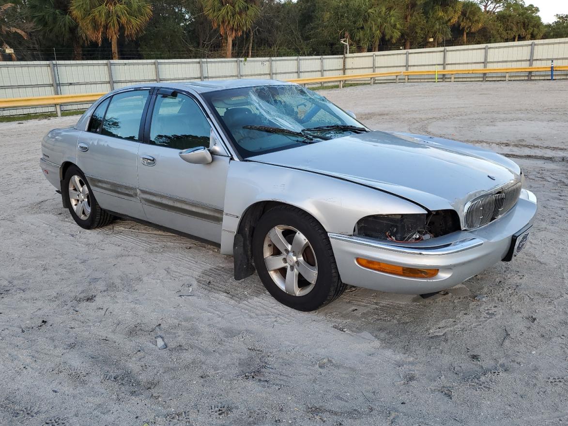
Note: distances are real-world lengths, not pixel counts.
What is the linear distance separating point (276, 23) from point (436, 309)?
43010 millimetres

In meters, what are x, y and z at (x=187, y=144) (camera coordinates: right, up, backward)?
(-0.78, 0.55, -4.25)

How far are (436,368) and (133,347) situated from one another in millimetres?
1835

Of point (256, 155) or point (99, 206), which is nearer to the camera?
point (256, 155)

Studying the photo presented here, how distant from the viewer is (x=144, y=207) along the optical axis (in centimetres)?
469

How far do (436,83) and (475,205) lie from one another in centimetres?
2744

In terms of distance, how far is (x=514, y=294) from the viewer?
12.5 feet

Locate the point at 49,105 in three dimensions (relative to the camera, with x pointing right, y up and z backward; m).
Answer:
(-9.23, 4.24, -20.62)

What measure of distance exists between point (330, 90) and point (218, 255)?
78.9 feet

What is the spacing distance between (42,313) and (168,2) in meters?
40.0

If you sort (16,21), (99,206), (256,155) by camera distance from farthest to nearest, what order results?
(16,21) > (99,206) > (256,155)

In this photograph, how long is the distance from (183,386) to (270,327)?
78 centimetres

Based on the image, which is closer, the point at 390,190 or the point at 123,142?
the point at 390,190

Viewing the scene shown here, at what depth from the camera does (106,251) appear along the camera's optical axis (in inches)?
197

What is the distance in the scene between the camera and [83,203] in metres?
5.60

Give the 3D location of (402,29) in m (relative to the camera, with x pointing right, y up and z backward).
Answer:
(10.40, 16.06, -45.29)

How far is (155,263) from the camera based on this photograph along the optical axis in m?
4.65

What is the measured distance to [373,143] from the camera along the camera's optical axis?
4.13m

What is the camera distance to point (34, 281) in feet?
14.2

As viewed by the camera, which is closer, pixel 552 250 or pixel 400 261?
pixel 400 261

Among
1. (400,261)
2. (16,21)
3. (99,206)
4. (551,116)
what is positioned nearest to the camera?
(400,261)

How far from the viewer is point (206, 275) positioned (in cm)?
435

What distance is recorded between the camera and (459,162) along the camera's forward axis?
3784 millimetres
